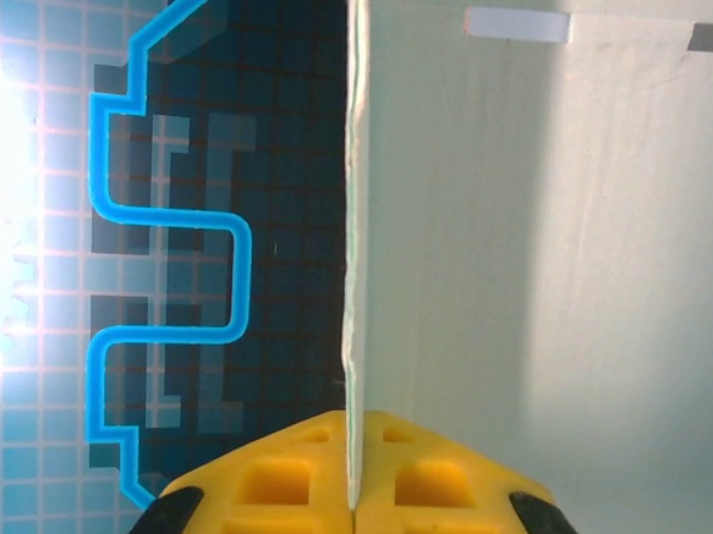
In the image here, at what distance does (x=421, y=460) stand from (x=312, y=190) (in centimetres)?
42.5

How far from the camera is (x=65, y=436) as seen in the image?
463mm

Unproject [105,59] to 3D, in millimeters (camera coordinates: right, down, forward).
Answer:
(-232, -192, 431)

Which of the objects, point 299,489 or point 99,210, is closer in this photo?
point 299,489

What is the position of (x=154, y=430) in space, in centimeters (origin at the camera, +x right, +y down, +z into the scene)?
(-20.5, 16.7, 48.0)

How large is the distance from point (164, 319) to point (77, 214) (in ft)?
0.420

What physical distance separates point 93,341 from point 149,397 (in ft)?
0.256

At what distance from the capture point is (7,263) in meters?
0.435

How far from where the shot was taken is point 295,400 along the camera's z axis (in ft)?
1.653

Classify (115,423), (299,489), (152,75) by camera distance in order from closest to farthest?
(299,489), (152,75), (115,423)

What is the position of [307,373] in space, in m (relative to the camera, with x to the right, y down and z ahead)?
(-0.052, 0.112, 0.503)

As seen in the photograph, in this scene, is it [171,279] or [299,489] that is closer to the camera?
[299,489]

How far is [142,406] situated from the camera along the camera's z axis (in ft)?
1.556

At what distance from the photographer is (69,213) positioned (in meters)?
0.441

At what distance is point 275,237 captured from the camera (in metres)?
0.480

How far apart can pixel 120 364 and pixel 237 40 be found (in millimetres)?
336

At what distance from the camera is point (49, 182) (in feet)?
1.425

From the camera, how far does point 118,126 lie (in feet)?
1.444

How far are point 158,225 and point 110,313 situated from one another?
98 millimetres

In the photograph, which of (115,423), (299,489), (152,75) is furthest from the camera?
(115,423)

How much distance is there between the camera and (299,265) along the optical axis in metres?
0.488

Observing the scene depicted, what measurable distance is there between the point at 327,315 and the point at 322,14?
30.2cm
